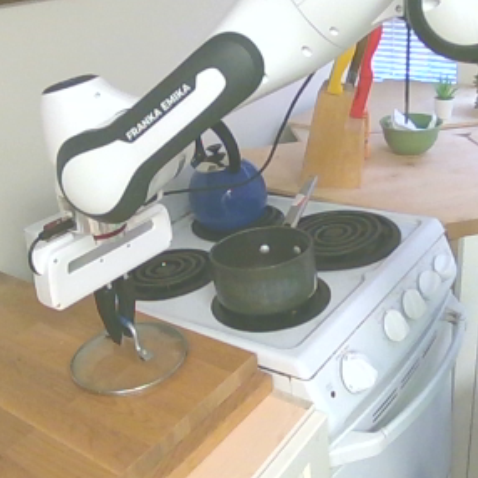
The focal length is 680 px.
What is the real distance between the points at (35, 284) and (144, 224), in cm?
16.0
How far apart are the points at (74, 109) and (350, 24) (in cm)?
32.8
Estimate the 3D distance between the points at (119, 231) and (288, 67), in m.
0.330
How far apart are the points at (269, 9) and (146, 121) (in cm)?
15.5
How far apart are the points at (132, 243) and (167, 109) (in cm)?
29.0
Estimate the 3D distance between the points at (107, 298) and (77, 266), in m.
0.074
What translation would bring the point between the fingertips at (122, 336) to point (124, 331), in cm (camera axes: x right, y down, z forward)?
0.5, -0.9, -1.4
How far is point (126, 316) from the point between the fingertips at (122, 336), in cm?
3.5
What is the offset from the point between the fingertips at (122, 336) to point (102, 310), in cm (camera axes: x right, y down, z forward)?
-2.0, -4.0, -3.0
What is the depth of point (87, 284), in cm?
82.9
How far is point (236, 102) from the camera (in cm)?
62.6
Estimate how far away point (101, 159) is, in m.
0.659
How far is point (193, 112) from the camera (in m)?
0.629
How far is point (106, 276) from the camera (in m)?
0.850
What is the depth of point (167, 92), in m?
0.628
